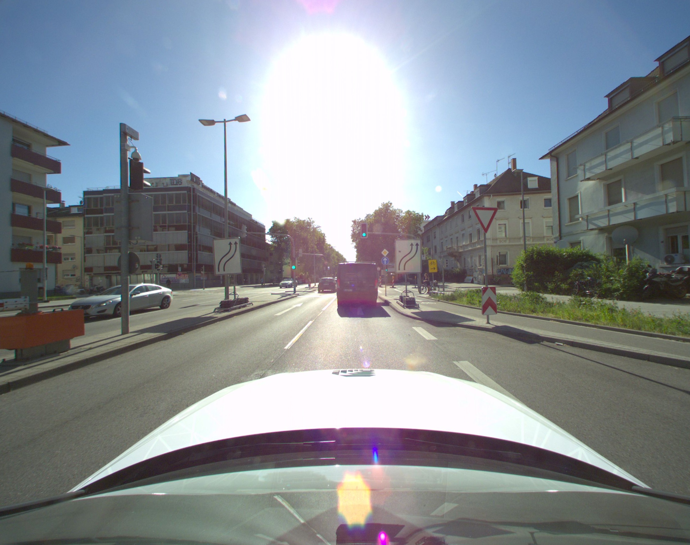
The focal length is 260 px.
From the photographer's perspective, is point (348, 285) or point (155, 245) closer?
point (348, 285)

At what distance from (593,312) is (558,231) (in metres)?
17.0

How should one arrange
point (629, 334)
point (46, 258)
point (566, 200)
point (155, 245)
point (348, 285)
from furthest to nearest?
point (155, 245) > point (46, 258) > point (566, 200) > point (348, 285) > point (629, 334)

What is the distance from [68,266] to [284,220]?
44.7m

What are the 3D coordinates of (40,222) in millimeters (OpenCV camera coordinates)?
(-26497, -4134, 22081)

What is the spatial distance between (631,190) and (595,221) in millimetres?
2336

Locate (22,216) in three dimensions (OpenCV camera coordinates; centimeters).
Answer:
(-2656, -439, 2095)

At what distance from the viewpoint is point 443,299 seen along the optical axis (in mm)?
14827

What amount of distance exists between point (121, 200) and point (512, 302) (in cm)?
1316

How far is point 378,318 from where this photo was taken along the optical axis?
348 inches

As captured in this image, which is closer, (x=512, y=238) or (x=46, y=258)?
(x=46, y=258)

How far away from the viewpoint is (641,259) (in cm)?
1541

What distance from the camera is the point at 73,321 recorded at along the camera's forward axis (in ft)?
16.8

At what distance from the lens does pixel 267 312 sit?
1081cm

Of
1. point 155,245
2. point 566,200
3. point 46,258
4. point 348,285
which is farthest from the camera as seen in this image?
point 155,245

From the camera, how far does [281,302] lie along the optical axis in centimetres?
1495

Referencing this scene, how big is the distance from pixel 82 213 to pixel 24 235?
28.8 metres

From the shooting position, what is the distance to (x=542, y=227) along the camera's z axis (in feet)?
108

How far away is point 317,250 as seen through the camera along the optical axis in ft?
258

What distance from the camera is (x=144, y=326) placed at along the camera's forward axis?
24.8 feet

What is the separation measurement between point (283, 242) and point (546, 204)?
56.8m

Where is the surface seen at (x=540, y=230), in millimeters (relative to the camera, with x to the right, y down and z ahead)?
(24275, -5115, 32891)

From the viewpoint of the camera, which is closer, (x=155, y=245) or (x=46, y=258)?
(x=46, y=258)
